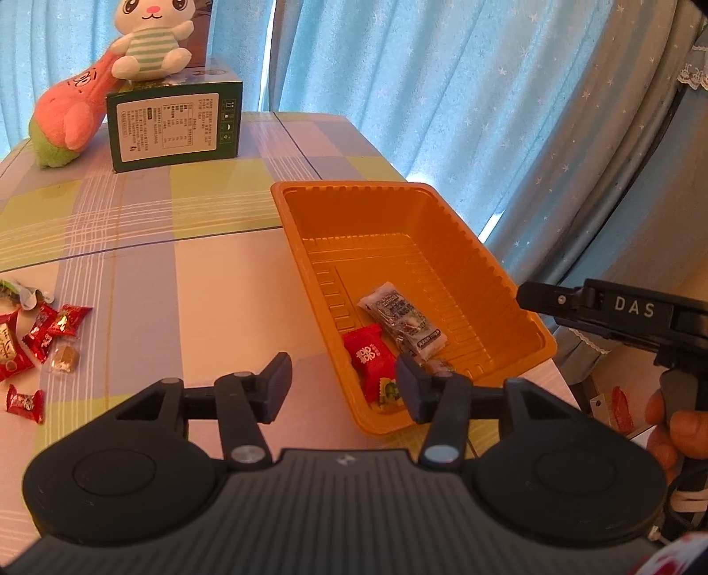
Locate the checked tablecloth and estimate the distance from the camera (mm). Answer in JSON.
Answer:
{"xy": [132, 274], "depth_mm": 295}

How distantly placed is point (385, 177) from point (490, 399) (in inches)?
19.91

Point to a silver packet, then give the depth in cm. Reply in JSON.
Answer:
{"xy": [400, 319], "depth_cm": 31.0}

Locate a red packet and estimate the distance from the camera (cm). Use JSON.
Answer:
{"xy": [369, 356], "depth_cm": 27.1}

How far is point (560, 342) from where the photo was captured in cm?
106.2

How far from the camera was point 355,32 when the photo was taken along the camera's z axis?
0.611 m

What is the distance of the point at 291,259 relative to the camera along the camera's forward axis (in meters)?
0.363

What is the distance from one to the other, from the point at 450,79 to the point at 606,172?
672 mm

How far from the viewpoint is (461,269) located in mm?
370

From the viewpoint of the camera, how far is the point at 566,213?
993 millimetres

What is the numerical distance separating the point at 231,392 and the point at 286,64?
75.1cm

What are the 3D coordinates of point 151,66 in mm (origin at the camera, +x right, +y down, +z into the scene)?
(-270, -299, 332)

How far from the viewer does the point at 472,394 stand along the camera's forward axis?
90 mm

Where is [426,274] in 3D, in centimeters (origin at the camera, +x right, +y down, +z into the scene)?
(9.9, -0.7, 39.7)

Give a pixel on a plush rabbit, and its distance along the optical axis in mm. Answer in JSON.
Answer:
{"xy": [152, 37], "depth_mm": 306}

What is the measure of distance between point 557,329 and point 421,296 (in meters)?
1.013

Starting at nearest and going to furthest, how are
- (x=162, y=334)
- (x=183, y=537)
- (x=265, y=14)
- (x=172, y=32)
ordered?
(x=183, y=537) → (x=162, y=334) → (x=172, y=32) → (x=265, y=14)

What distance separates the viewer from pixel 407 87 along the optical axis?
2.368 ft

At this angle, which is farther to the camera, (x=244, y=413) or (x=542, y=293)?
(x=542, y=293)

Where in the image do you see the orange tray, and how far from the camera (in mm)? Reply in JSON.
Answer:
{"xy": [447, 230], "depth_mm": 388}

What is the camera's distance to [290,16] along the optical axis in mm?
528

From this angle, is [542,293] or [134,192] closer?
[542,293]
